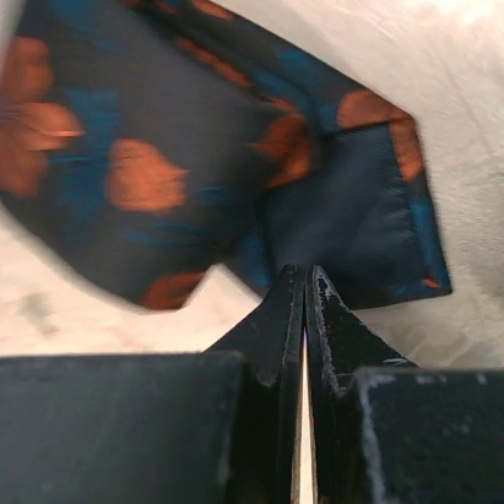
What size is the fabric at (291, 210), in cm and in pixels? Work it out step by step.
Actual span ≈ 14.1 cm
Endpoints: (3, 66), (449, 290)
Span in pixels = √((449 - 3)² + (290 - 66)²) = 499 px
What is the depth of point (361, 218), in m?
0.150
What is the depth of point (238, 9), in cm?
15.4
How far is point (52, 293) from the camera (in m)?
0.209
